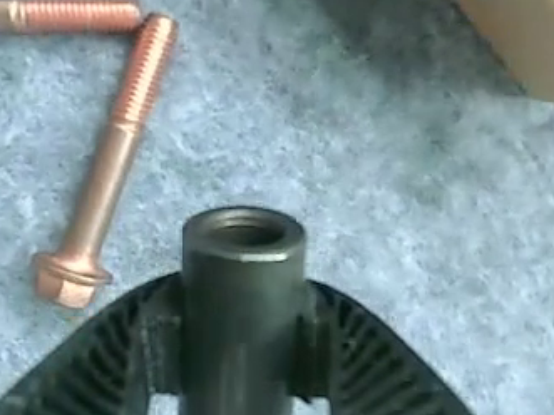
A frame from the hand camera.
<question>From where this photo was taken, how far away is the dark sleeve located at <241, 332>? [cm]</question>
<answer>10.5 cm.</answer>
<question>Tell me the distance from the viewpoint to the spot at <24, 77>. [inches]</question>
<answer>7.4 in.</answer>
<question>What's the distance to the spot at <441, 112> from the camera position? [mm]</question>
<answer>201 mm.</answer>
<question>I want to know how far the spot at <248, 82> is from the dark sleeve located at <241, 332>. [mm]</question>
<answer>102 mm.</answer>
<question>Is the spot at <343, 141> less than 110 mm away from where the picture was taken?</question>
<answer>No.</answer>
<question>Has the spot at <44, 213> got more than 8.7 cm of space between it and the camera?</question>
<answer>Yes.</answer>
